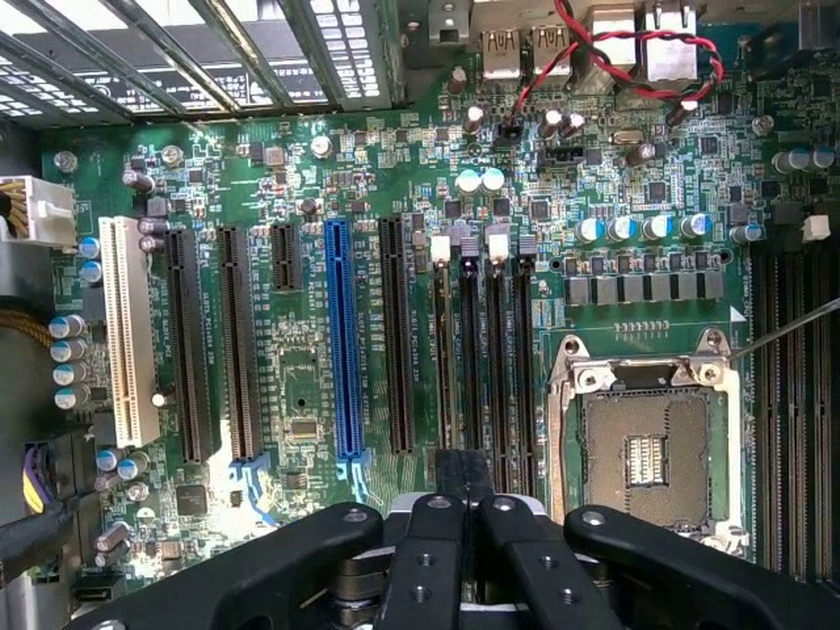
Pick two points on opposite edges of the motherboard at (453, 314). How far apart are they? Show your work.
Real size ≈ 26.8 cm
Opposite edges: (83, 332), (752, 300)
Size in the image = √((752 − 83)² + (332 − 300)²) = 670 px
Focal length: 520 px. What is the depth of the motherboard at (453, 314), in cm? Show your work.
Depth = focal length × real size / size in the image = 520 × 26.8 / 670 = 20.8 cm
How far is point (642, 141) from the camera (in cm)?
20.0
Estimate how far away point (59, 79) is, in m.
0.161
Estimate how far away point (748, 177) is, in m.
0.201
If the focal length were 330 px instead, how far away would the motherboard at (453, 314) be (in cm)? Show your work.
Depth = focal length × real size / size in the image = 330 × 26.8 / 670 = 13.2 cm
